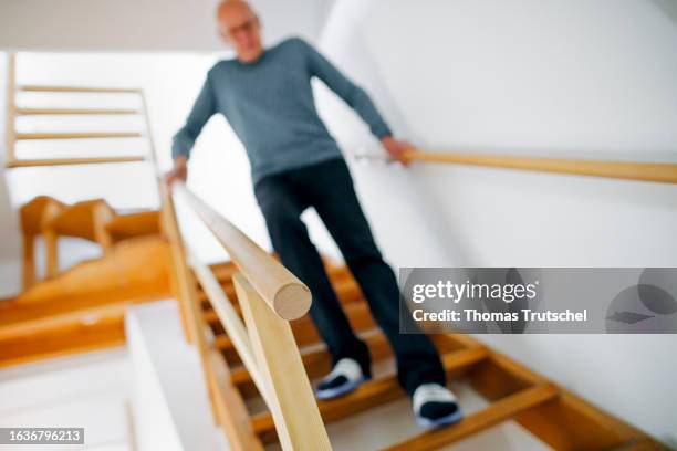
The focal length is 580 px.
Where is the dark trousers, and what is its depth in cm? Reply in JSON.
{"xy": [358, 260], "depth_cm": 191.3}
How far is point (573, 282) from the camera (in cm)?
169.4
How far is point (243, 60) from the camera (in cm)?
228.3
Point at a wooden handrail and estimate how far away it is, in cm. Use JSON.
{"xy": [254, 262], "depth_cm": 104.9}
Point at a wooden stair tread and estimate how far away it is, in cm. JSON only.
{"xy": [371, 392], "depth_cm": 182.9}
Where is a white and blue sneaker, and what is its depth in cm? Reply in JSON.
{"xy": [435, 406], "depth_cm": 160.6}
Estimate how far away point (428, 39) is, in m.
2.150
